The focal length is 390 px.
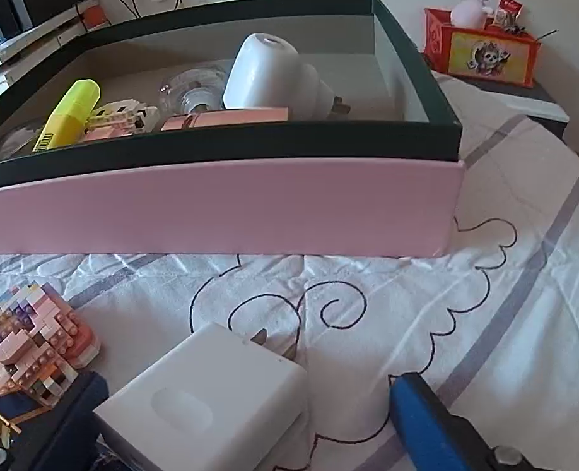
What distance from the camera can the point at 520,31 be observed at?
0.945 meters

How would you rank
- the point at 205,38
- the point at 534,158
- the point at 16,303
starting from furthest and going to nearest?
the point at 205,38 → the point at 534,158 → the point at 16,303

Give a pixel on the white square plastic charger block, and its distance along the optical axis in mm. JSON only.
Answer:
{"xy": [208, 418], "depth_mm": 86}

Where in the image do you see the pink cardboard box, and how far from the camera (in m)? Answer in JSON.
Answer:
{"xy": [192, 208], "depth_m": 0.144}

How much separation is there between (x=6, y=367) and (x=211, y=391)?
83 mm

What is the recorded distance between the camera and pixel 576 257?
0.141 metres

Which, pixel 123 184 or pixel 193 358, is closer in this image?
pixel 193 358

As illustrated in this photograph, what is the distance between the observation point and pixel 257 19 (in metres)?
0.296

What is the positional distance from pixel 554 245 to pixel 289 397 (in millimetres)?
136

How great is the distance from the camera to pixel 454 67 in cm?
99.3

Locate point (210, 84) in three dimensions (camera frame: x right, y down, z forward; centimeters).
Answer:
(-4.7, -9.6, 22.9)

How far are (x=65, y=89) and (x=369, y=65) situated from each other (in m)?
0.261

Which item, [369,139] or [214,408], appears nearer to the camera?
[214,408]

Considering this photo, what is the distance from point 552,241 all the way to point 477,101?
0.133 m

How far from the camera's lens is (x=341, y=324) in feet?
0.435

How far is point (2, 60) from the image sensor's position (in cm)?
72.6

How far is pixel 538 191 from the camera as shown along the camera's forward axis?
0.173 m

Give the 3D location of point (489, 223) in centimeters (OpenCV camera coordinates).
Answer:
(9.1, -0.7, 16.1)

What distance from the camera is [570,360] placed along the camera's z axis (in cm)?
11.0
